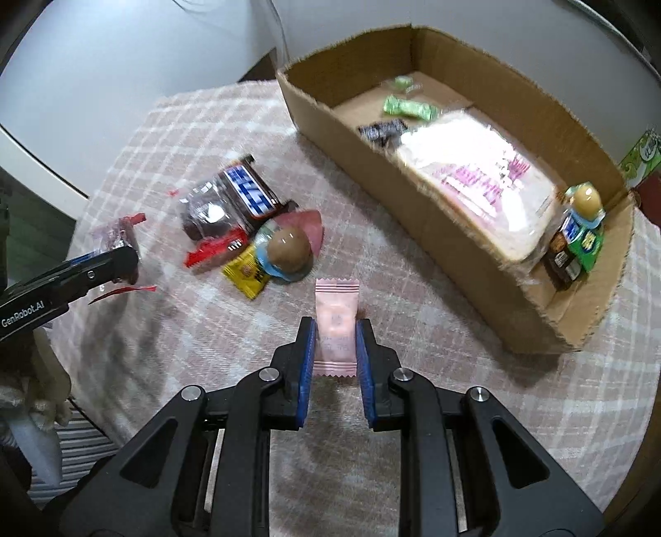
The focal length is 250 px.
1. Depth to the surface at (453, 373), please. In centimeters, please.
12.9 cm
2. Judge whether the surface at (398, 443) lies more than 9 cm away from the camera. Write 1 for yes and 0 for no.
1
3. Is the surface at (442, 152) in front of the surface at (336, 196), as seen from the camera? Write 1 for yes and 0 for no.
1
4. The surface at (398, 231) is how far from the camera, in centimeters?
16.3 cm
